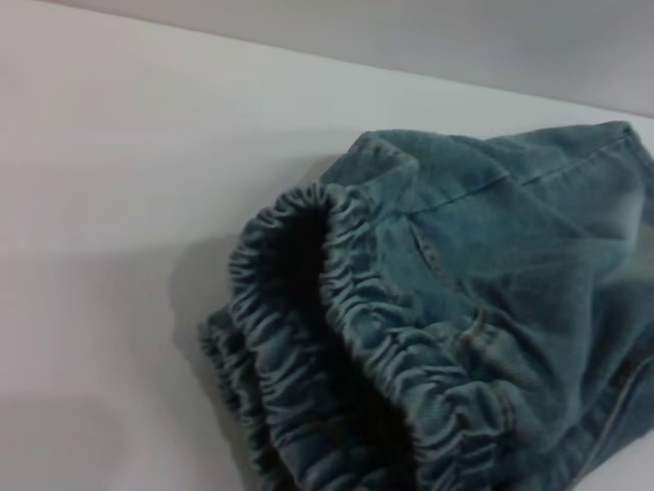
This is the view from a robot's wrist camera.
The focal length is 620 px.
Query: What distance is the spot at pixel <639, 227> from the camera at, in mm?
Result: 464 mm
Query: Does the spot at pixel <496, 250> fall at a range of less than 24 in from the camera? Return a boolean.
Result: true
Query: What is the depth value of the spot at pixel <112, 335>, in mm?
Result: 226 mm
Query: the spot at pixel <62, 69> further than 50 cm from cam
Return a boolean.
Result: false
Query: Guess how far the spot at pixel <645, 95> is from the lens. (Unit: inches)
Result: 25.1 in
